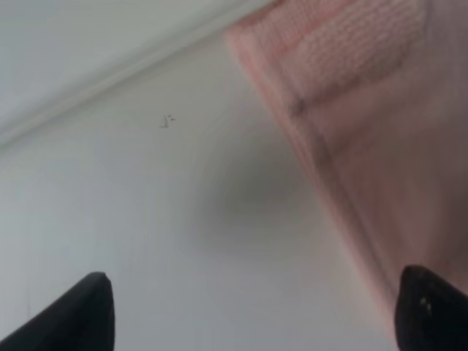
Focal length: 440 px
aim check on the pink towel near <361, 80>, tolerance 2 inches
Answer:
Nope.
